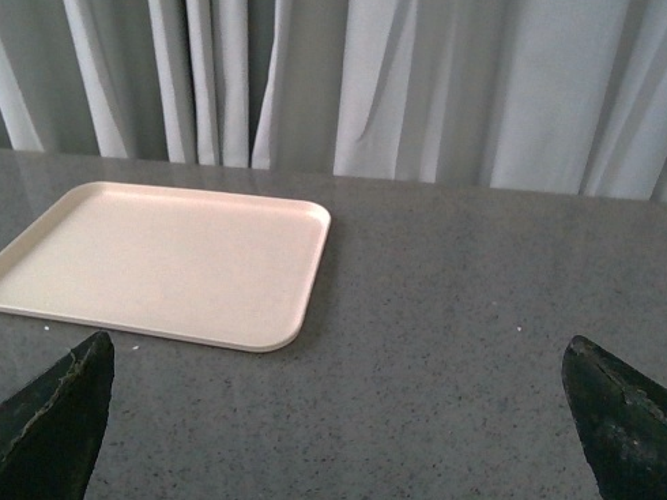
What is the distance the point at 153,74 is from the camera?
658 millimetres

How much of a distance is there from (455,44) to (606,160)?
21.3 cm

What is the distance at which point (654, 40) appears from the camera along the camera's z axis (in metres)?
0.525

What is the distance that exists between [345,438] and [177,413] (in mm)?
117

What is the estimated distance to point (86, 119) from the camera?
2.320 ft

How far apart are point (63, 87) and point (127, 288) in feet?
1.206

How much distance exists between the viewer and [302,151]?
27.12 inches

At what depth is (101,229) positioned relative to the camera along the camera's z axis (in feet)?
1.847

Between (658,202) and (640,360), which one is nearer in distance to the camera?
(640,360)

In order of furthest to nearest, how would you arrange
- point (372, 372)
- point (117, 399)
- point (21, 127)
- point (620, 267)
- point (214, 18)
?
point (21, 127)
point (214, 18)
point (620, 267)
point (372, 372)
point (117, 399)

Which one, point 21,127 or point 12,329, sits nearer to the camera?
point 12,329

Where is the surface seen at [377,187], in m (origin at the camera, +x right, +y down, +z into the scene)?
(0.053, -0.077, 0.666)

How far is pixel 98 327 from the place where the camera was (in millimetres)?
441

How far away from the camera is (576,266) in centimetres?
54.0

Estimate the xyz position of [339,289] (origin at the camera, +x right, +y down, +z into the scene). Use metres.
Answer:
(0.005, 0.035, 0.497)

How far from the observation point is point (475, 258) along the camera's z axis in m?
0.547

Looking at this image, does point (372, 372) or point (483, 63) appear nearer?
point (372, 372)

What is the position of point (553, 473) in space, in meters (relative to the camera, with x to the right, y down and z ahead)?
(0.137, 0.139, 0.353)

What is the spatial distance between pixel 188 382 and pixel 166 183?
330 millimetres

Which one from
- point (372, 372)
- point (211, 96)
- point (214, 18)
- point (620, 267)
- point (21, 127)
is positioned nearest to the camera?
point (372, 372)

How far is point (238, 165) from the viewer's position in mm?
698

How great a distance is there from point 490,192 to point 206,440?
452mm

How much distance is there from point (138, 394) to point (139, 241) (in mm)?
203
